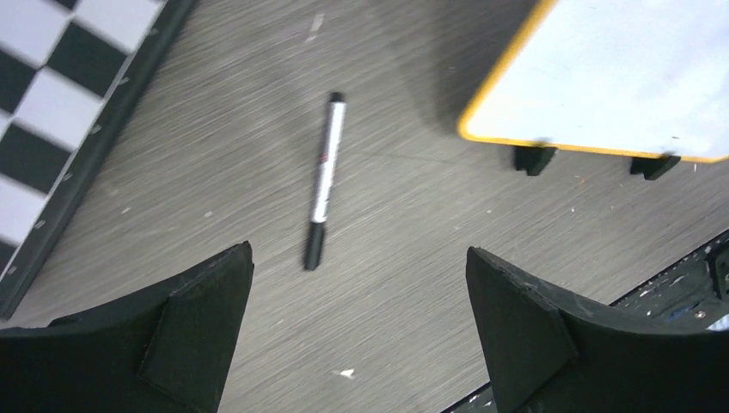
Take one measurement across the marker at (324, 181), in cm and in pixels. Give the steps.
Physical size: about 14.0 cm
Endpoints: (311, 269), (339, 92)
Size in the image = sqrt((339 - 311)^2 + (269 - 92)^2) = 179 px
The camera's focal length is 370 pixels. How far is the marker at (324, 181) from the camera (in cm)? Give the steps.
Distance = focal length * physical size / size in the image = 370 * 14.0 / 179 = 28.9 cm
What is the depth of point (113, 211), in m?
0.263
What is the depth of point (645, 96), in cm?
26.7
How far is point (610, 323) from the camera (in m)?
0.072
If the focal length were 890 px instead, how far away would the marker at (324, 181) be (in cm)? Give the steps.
Distance = focal length * physical size / size in the image = 890 * 14.0 / 179 = 69.6 cm
